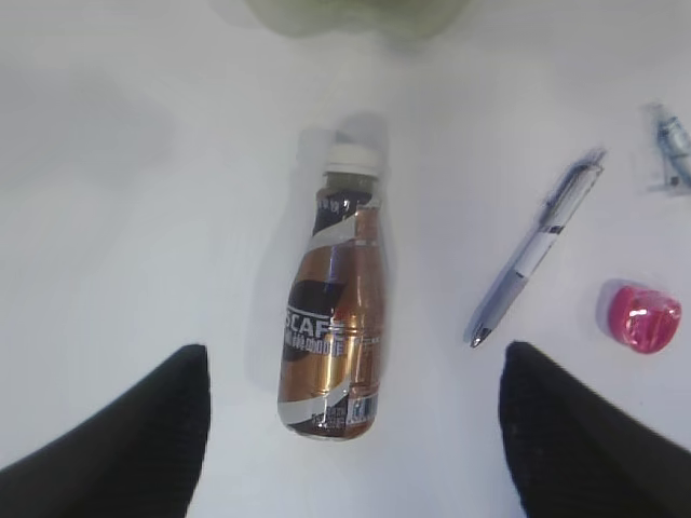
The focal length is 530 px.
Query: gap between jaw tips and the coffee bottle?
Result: About 16.2 centimeters.
